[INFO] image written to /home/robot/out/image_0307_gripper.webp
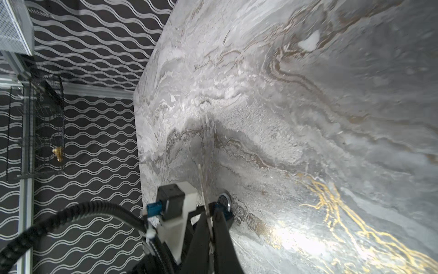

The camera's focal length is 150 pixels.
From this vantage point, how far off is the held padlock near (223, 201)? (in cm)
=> The distance from the camera to the held padlock near (223, 201) comes out to 29.0 centimeters.
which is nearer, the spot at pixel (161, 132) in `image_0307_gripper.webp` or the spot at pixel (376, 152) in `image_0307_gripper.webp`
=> Of the spot at pixel (161, 132) in `image_0307_gripper.webp` and the spot at pixel (376, 152) in `image_0307_gripper.webp`, nearest the camera position is the spot at pixel (376, 152) in `image_0307_gripper.webp`.
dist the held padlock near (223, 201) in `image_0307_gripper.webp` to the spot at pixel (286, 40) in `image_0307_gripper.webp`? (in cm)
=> distance from the held padlock near (223, 201) in `image_0307_gripper.webp` to the spot at pixel (286, 40) in `image_0307_gripper.webp` is roughly 26.0 centimeters
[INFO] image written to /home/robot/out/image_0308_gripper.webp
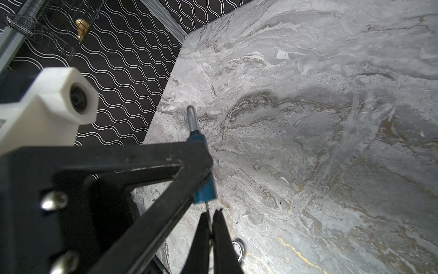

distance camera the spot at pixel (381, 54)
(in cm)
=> The camera is separated from the spot at pixel (381, 54) by 22.6 centimeters.
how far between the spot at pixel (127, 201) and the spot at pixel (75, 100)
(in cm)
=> The estimated distance from the spot at pixel (75, 100) to the spot at pixel (127, 201) is 7.8 centimeters.
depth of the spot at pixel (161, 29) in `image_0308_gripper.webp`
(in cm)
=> The spot at pixel (161, 29) in `image_0308_gripper.webp` is at a depth of 67.9 centimeters.
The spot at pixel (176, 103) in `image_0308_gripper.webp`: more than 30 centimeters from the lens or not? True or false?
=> True.
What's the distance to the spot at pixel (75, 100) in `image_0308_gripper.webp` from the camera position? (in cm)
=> The depth at the spot at pixel (75, 100) in `image_0308_gripper.webp` is 11.1 centimeters.
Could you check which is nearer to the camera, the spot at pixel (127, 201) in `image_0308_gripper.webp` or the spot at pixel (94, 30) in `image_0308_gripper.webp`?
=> From the camera's viewpoint, the closer of the spot at pixel (127, 201) in `image_0308_gripper.webp` and the spot at pixel (94, 30) in `image_0308_gripper.webp` is the spot at pixel (127, 201) in `image_0308_gripper.webp`.
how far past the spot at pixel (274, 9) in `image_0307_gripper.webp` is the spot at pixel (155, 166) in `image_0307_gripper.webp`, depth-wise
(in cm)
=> The front-to-back separation from the spot at pixel (274, 9) in `image_0307_gripper.webp` back to the spot at pixel (155, 166) in `image_0307_gripper.webp` is 38.2 centimeters.
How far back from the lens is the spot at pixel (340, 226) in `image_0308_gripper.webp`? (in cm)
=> The distance between the lens and the spot at pixel (340, 226) in `image_0308_gripper.webp` is 19.2 centimeters.
